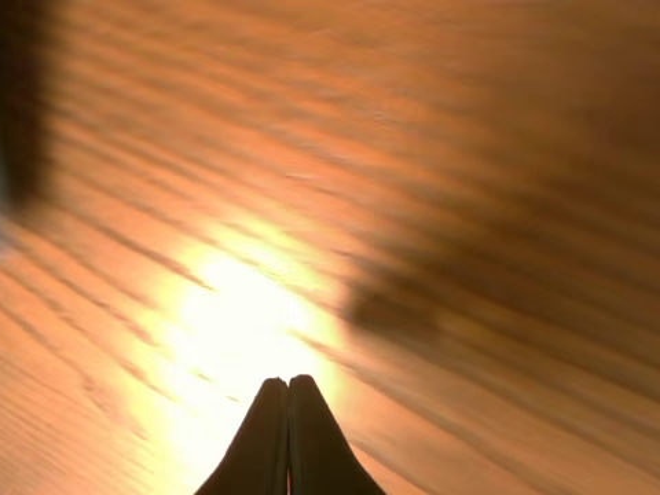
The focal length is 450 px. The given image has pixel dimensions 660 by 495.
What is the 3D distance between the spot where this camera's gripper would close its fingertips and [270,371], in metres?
0.029

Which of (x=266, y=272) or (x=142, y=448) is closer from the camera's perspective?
(x=266, y=272)

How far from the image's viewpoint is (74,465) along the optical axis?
152 mm

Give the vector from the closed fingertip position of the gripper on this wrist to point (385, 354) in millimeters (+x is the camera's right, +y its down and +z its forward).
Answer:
(24, -8, 19)

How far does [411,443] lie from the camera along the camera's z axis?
11.7 centimetres

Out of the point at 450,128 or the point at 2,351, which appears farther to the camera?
the point at 2,351

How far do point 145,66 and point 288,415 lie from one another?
0.094 metres

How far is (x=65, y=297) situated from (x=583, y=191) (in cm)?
14.5

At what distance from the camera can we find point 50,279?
0.444 feet

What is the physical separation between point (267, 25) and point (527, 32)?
55 millimetres

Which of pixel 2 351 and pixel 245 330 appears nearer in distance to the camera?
pixel 245 330

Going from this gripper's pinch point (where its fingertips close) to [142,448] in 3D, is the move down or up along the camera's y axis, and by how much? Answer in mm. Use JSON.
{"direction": "down", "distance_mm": 32}

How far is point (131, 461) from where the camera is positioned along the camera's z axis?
0.144m

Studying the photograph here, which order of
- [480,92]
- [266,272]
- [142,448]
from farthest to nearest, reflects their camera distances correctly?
1. [142,448]
2. [266,272]
3. [480,92]

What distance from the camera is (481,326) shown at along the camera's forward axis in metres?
0.106

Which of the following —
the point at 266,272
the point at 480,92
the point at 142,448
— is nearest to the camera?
the point at 480,92

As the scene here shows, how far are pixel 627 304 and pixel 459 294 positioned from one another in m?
0.032

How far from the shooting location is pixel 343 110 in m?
0.103

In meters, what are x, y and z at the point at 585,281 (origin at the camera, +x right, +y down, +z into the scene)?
(0.053, 0.007, 0.099)

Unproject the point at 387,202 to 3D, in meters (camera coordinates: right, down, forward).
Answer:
(0.013, -0.010, 0.105)

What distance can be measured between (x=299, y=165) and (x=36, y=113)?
83 mm

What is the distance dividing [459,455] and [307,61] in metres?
0.102

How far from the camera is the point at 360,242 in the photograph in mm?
109

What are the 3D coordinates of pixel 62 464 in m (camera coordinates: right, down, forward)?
(-0.098, 0.080, 0.154)

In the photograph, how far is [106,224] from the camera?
0.411 ft

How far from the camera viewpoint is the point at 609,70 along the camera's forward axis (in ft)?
0.294

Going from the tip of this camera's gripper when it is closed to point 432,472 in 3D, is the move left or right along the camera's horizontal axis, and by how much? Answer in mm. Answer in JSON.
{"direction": "right", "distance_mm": 37}
